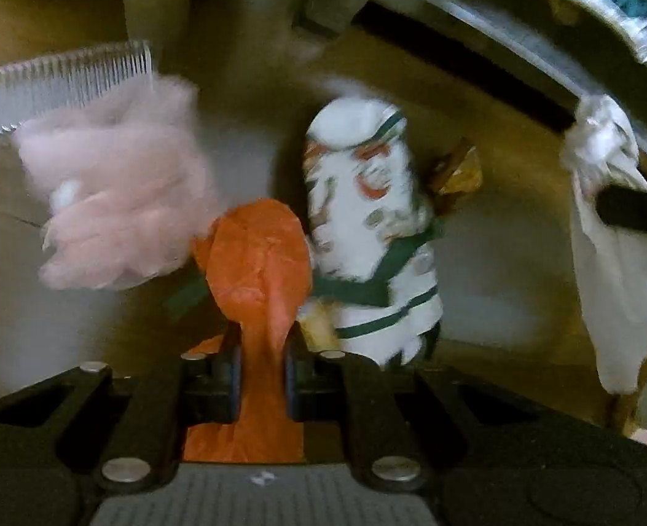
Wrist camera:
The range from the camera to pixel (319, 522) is 53 millimetres.
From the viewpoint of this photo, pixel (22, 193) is 284 millimetres away.
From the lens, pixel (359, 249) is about 275 millimetres away.
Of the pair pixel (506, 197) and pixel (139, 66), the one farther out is pixel (506, 197).
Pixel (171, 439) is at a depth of 68 millimetres.
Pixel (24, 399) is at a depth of 73 millimetres.
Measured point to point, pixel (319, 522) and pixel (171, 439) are 29 millimetres apart.
